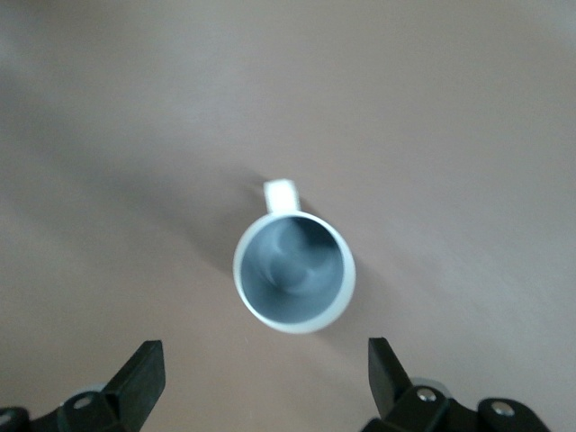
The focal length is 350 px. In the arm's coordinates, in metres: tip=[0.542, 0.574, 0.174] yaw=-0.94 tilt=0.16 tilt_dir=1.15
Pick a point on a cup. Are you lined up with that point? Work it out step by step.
Cup: pixel (294, 270)
Going straight down, the gripper lands at: (292, 284)
Error right in the picture ≈ 0.004 m
Error up in the picture ≈ 0.013 m
Picture right, in the arm's axes = (cos(yaw), sin(yaw)) = (cos(-0.94), sin(-0.94)) = (0.590, -0.808)
Picture up, in the arm's axes = (-sin(yaw), cos(yaw)) = (0.808, 0.590)
Move = error right × picture right + error up × picture up = 0.004 × (0.590, -0.808) + 0.013 × (0.808, 0.590) = (0.013, 0.004) m
Goal = tip + move = (0.542, 0.574) + (0.013, 0.004) = (0.555, 0.578) m
Length of the move = √(0.013² + 0.004²) = 0.014 m
Lined up (within 0.02 m)? 0.014 < 0.02, so yes
